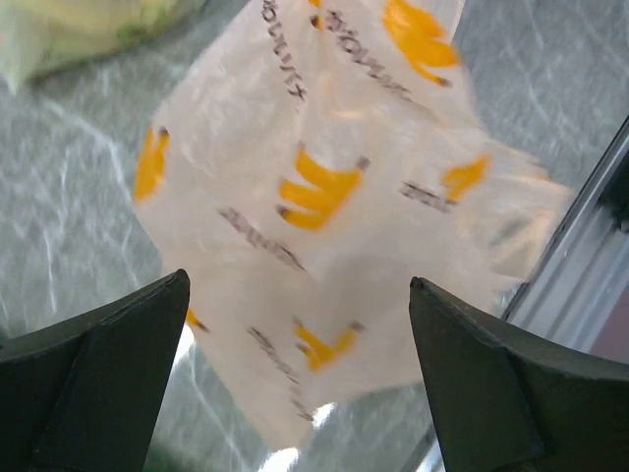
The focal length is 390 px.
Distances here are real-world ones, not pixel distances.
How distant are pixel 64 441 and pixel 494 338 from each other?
9.4 centimetres

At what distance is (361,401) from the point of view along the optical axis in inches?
15.23

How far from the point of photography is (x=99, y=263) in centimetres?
38.4

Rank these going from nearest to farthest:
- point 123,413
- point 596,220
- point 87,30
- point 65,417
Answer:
1. point 65,417
2. point 123,413
3. point 87,30
4. point 596,220

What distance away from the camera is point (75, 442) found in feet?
0.264

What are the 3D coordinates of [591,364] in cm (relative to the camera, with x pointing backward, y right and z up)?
(-6.9, 5.0, -2.3)

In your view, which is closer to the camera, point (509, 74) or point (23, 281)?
point (23, 281)

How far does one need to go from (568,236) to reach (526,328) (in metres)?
0.123

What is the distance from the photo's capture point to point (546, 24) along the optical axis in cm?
49.6

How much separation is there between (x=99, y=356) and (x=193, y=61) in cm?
42.3

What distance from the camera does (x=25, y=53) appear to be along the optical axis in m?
0.347

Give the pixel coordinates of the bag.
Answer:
[324,197]

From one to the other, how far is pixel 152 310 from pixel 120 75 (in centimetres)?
40.1

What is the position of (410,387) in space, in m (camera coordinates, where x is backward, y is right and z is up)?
(-0.395, 0.100, -0.154)

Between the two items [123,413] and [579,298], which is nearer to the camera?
[123,413]

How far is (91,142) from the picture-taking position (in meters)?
0.405

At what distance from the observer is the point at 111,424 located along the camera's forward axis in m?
0.094

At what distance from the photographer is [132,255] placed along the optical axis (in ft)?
1.274
